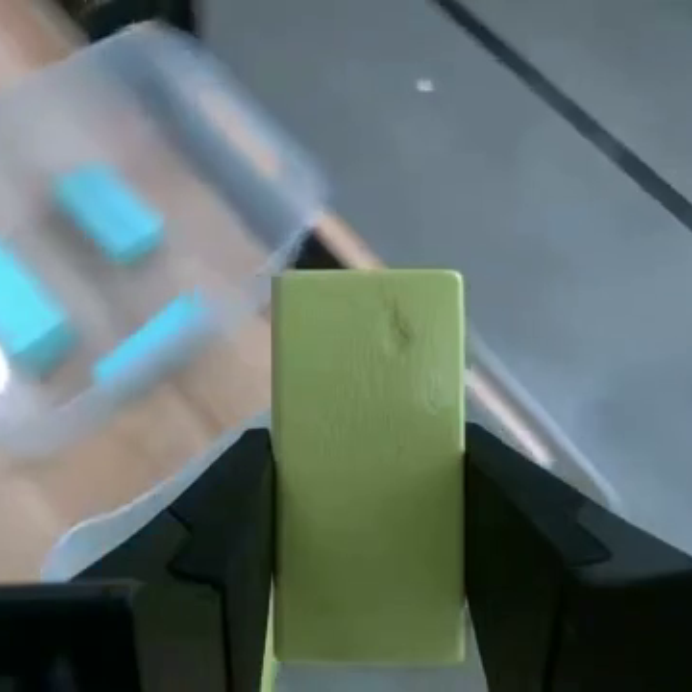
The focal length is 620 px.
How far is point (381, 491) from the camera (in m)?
0.093
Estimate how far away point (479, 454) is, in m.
0.092
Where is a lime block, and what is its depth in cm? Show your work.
Location: (368, 452)
Edges: (275, 468), (464, 468)
Size in pixels = 464 − 275 = 189 px
Real size ≈ 2.8 cm
Distance = focal length × real size ÷ size in pixels = 620 × 2.8 ÷ 189 = 9.2 cm
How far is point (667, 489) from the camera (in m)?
1.247
